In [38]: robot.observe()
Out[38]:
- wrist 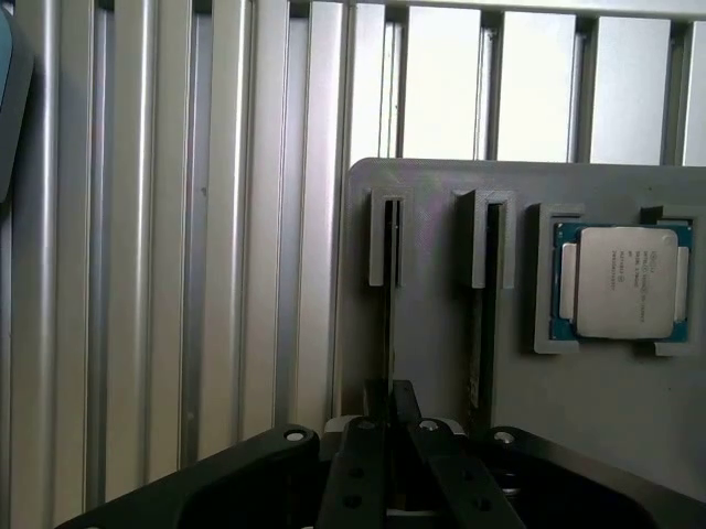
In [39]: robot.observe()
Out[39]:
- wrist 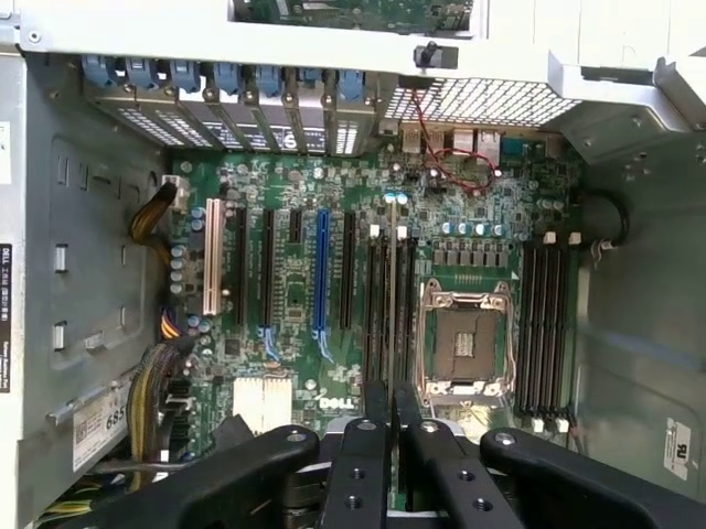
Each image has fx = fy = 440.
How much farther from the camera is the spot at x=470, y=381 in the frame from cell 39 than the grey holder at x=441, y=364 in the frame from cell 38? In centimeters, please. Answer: 17.3
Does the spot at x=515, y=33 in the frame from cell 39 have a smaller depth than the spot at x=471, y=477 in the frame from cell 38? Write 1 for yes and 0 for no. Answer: 0
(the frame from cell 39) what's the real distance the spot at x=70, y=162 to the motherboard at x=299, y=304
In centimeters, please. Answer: 17.8
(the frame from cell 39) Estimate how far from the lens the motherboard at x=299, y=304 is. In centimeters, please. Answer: 33.9
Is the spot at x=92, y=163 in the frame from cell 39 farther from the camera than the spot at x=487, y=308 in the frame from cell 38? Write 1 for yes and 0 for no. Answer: 1
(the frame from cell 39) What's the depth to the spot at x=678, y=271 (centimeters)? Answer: 25.9
